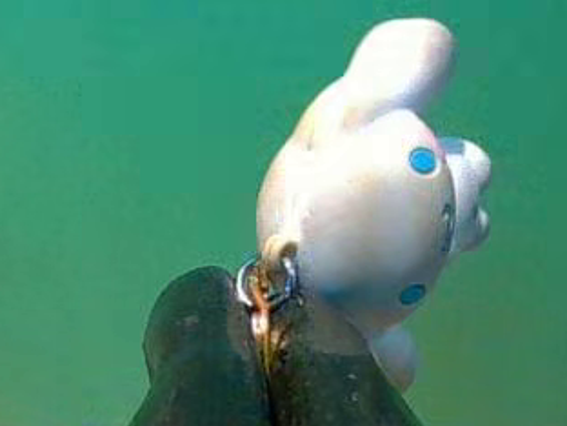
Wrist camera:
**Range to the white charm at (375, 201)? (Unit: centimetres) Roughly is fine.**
10

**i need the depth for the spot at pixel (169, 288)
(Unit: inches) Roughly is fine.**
4

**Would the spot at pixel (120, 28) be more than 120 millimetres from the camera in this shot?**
yes

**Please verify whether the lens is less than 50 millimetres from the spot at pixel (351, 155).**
no

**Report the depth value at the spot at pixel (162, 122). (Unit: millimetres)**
279

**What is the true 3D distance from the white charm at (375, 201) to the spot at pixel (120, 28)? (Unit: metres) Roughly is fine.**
0.20

